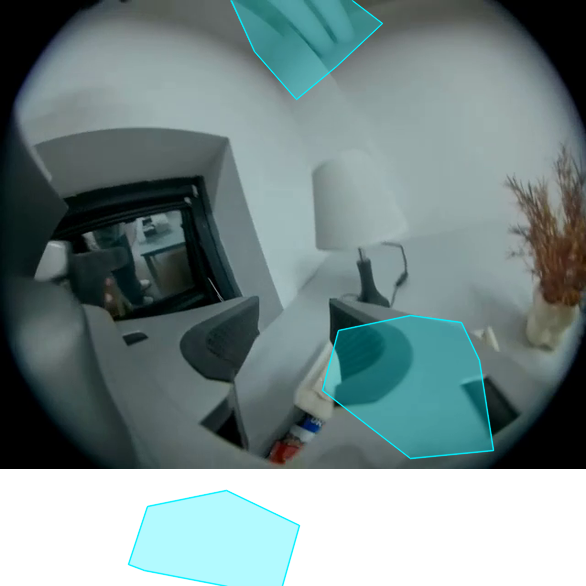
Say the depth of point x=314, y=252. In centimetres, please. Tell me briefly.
The camera is 67.1 centimeters from point x=314, y=252.
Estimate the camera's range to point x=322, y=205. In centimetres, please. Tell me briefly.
About 26.5 centimeters.
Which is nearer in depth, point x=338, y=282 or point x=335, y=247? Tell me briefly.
It's point x=335, y=247.
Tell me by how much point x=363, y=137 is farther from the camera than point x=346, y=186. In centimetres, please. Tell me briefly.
41.3 centimeters, approximately.
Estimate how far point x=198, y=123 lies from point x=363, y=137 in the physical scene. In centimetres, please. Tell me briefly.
Best guess: 78.2 centimeters.
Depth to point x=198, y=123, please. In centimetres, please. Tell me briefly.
Roughly 30.1 centimeters from the viewpoint.
